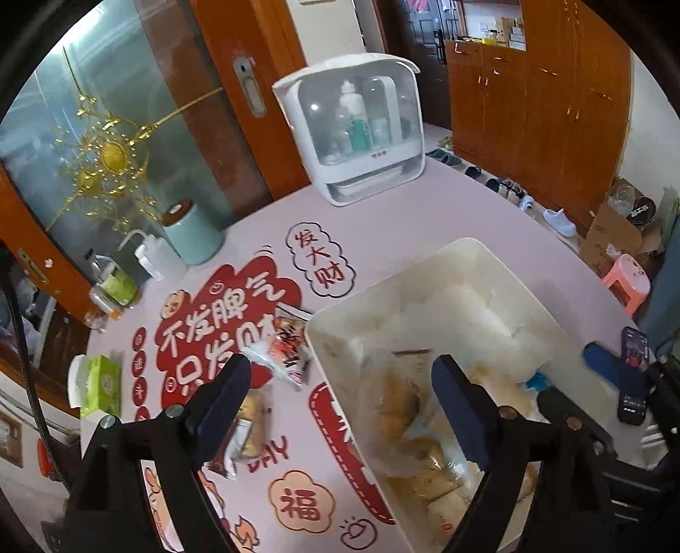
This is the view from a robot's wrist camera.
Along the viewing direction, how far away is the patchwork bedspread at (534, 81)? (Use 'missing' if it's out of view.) missing
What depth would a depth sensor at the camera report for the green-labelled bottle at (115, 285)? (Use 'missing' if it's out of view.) 46.7 cm
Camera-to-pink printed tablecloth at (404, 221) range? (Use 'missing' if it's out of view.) 47.6 cm
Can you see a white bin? yes
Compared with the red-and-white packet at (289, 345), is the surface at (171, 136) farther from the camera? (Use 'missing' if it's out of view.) yes
